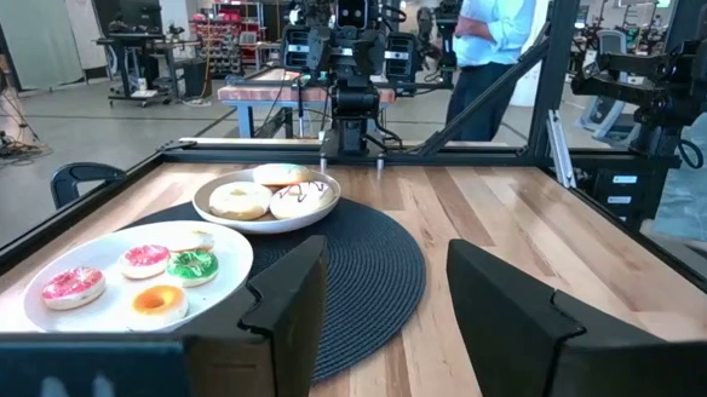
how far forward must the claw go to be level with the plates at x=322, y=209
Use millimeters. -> About 353 millimeters
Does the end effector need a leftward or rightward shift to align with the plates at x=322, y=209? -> Left
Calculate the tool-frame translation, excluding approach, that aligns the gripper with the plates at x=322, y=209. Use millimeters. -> 58 millimeters left / 133 millimeters down
